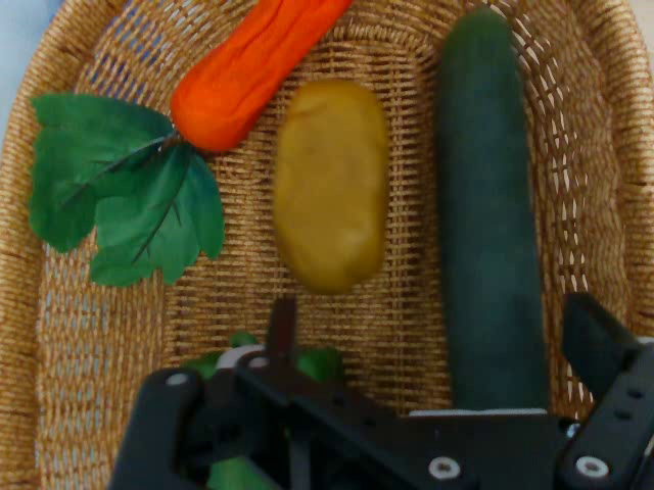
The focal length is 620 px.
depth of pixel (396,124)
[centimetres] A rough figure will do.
30 centimetres
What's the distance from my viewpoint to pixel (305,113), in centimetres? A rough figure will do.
27 centimetres
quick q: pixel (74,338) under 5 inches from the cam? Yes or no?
no
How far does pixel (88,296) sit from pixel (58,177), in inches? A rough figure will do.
2 inches
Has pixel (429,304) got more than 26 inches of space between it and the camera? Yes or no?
no
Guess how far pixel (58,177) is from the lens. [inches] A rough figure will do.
11 inches
